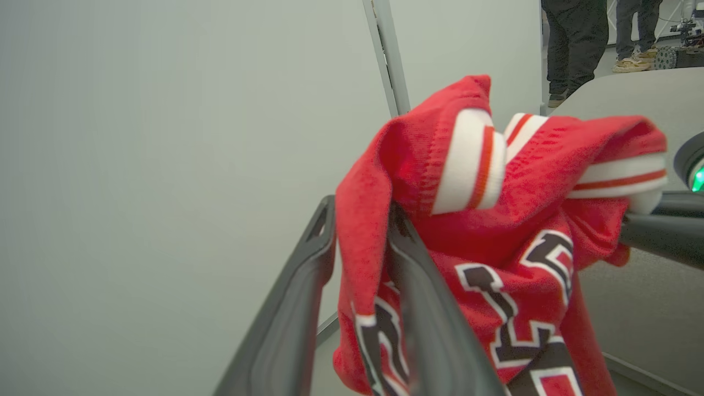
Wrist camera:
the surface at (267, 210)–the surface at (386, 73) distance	16.9 inches.
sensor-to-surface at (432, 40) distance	27.8 inches.
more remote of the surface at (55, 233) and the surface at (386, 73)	The surface at (386, 73).
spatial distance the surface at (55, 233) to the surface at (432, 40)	33.4 inches.
